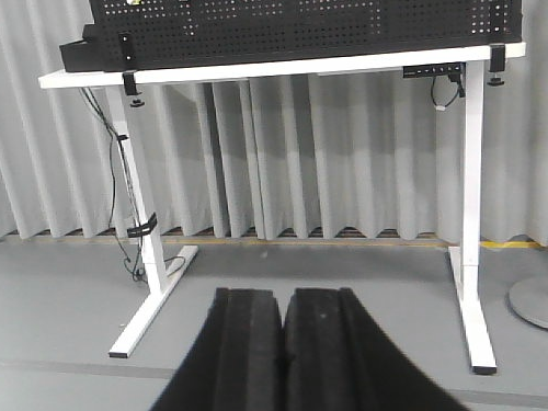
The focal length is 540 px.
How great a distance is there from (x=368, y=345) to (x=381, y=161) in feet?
6.549

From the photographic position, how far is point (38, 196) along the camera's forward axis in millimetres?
2445

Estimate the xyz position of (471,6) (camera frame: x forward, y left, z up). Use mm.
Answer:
(1157, -428, 433)

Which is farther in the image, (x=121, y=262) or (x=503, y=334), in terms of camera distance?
(x=121, y=262)

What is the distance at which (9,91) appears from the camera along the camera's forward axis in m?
2.251

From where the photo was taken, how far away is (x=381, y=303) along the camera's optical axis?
1.781 m

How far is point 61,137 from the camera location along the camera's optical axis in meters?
2.240

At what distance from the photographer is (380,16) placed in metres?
1.198

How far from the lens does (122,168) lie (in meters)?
2.270

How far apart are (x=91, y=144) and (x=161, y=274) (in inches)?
27.75

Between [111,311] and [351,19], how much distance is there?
126.9 centimetres

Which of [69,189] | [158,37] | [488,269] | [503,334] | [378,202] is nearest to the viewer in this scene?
[158,37]

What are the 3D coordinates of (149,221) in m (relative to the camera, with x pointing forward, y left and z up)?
(1.816, 0.414, -0.054)

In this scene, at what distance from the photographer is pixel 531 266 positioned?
1.886 m

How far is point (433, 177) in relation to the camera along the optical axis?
2.020 metres

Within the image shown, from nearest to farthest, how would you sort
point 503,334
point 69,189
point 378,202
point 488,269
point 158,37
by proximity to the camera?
point 158,37
point 503,334
point 488,269
point 378,202
point 69,189

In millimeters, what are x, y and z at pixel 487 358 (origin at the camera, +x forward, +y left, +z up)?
(1451, -564, -406)

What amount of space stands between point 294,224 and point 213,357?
2.117 meters

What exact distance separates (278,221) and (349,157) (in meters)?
0.399

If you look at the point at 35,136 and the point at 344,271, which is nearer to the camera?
the point at 344,271

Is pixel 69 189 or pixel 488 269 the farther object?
pixel 69 189

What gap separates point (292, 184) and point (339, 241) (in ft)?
0.992

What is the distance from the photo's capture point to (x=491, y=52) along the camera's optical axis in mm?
1156
